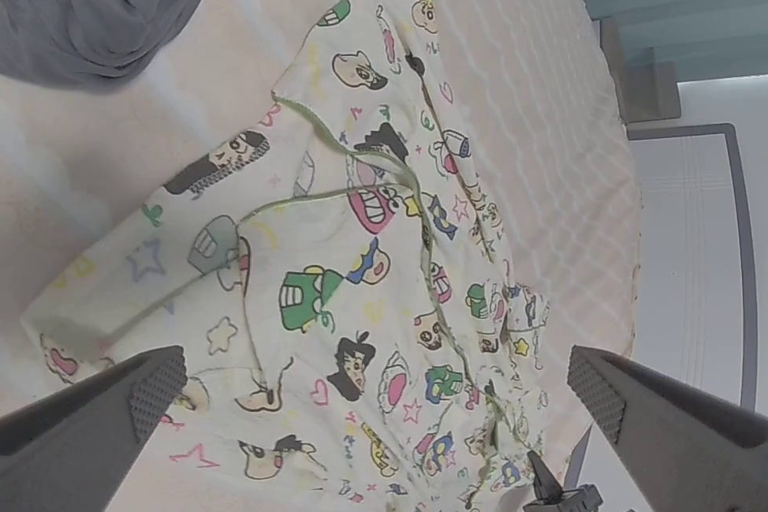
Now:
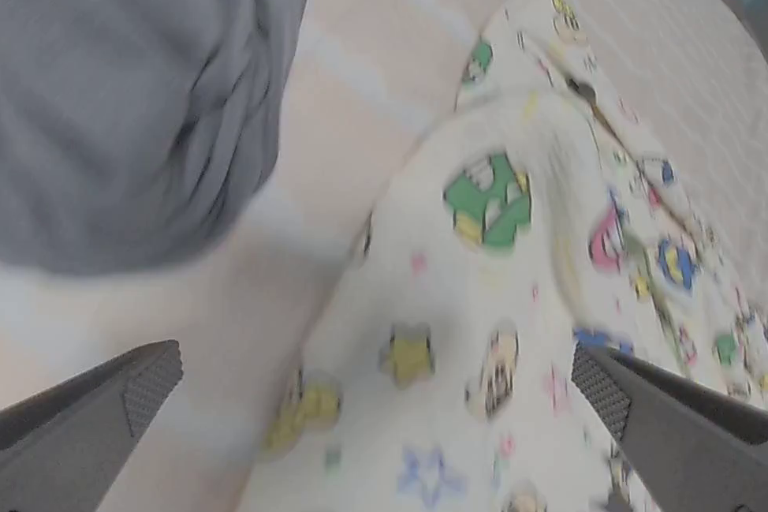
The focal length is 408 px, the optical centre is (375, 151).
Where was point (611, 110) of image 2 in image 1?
[433, 86]
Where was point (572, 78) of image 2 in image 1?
[410, 52]
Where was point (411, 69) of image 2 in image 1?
[283, 5]
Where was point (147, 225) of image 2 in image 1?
[88, 45]
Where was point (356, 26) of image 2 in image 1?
out of view
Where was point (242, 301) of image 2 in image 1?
[121, 122]
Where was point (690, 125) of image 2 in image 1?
[511, 127]
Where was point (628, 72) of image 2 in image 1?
[466, 67]
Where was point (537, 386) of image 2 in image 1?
[310, 253]
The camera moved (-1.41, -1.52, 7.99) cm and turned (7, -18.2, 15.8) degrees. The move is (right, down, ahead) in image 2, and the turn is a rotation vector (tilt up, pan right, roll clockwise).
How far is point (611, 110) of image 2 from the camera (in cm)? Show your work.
Same point in image 1: (433, 86)
Lens distortion: too large to triangulate
Estimated depth ≈ 26.9 cm
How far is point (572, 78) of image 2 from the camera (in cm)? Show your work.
Same point in image 1: (410, 52)
Lens distortion: too large to triangulate
Estimated depth ≈ 27.3 cm
